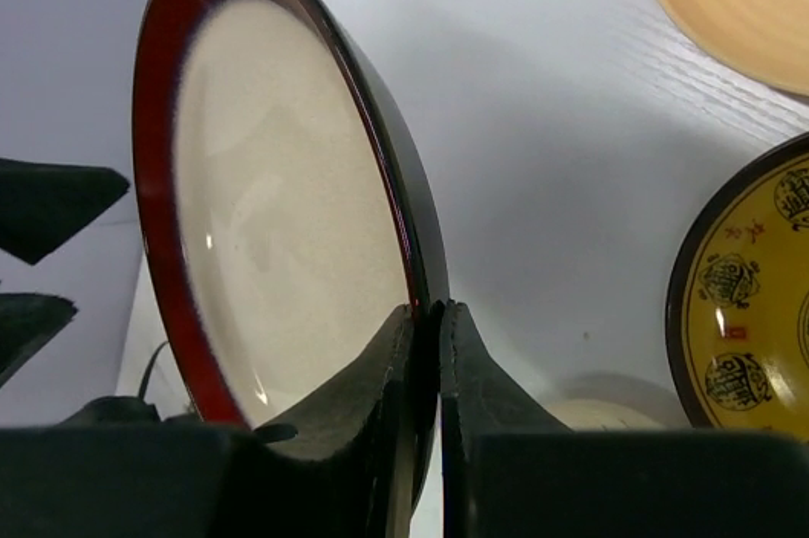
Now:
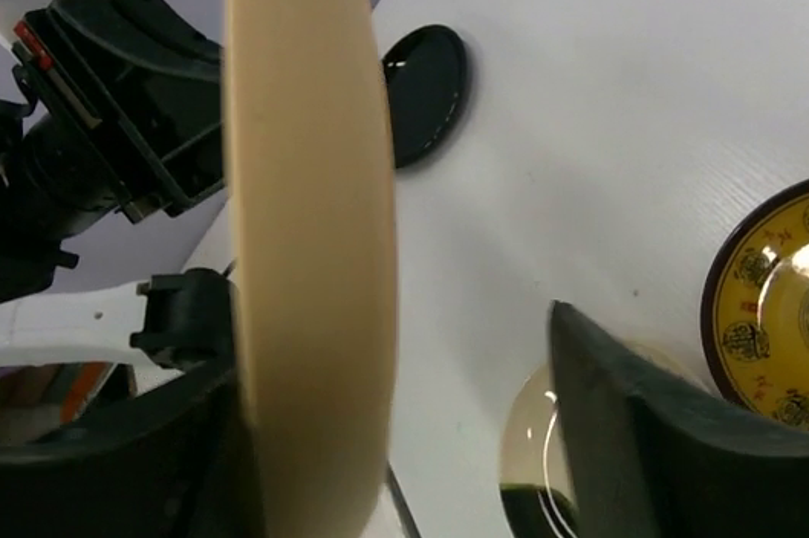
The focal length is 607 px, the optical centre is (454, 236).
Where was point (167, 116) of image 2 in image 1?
moved
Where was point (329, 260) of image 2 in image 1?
moved
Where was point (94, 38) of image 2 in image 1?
moved
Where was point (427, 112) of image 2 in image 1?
hidden
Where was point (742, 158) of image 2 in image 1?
[674, 123]
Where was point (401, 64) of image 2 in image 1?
hidden
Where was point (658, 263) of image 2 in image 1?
[603, 283]
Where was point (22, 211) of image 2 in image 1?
moved
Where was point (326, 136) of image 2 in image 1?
moved
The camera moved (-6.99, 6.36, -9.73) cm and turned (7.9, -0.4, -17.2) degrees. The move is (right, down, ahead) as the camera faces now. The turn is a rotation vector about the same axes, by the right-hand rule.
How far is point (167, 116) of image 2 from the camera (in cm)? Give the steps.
In image 1: it moved, so can't triangulate
Depth ≈ 26.0 cm
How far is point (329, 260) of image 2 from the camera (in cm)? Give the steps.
In image 1: it moved, so can't triangulate
Depth ≈ 9.0 cm
